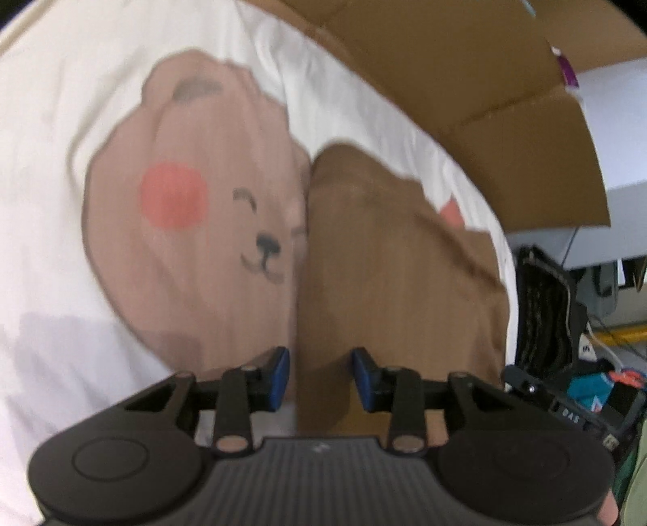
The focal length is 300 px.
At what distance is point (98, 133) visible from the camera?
0.10 meters

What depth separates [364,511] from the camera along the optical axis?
4.0 centimetres

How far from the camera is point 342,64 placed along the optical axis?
0.752ft

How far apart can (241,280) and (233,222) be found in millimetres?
29

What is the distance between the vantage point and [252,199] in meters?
0.15

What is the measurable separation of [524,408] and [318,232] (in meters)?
0.13

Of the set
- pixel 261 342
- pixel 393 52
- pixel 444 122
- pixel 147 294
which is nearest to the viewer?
pixel 147 294

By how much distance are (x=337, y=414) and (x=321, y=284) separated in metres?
0.07

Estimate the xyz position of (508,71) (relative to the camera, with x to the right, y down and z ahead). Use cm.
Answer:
(20.2, -23.1, 20.9)

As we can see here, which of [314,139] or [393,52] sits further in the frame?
[393,52]

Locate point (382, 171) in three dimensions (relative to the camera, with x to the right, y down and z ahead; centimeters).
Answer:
(4.3, -7.9, 19.3)

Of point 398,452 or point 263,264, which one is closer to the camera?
point 398,452

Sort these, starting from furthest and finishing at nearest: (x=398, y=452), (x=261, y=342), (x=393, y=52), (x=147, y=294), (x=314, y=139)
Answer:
(x=393, y=52) > (x=314, y=139) > (x=261, y=342) > (x=147, y=294) > (x=398, y=452)

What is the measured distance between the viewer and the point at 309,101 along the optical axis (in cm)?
19.4

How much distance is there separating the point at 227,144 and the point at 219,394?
12.8cm

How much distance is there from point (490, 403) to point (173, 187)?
0.15 metres

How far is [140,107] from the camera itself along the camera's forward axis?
11.7 centimetres

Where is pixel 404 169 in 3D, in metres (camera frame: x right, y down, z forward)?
(0.080, -0.110, 0.259)

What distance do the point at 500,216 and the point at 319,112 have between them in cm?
35.3

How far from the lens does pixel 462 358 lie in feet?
0.79

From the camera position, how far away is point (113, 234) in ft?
0.35

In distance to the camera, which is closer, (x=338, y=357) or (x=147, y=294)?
(x=147, y=294)

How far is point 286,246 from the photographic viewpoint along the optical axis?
16.1 centimetres
